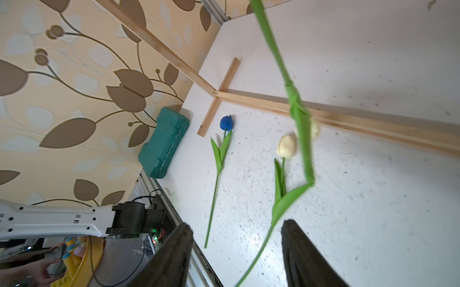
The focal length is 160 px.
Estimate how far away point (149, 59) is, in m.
0.628
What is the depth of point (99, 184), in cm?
65.9
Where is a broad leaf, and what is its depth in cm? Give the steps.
Location: (216, 151)
Endpoints: (214, 141), (220, 171)
Span in the image = √((220 - 214)² + (171 - 141)²) = 31 px
Physical span ≈ 8.5 cm
Distance = focal length · physical span / span in the image = 160 · 8.5 / 31 = 43.9 cm
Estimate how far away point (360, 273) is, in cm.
21.8
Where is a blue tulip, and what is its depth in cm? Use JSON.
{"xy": [226, 122], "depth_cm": 45.7}
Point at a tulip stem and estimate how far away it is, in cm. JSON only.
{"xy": [214, 196], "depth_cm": 42.4}
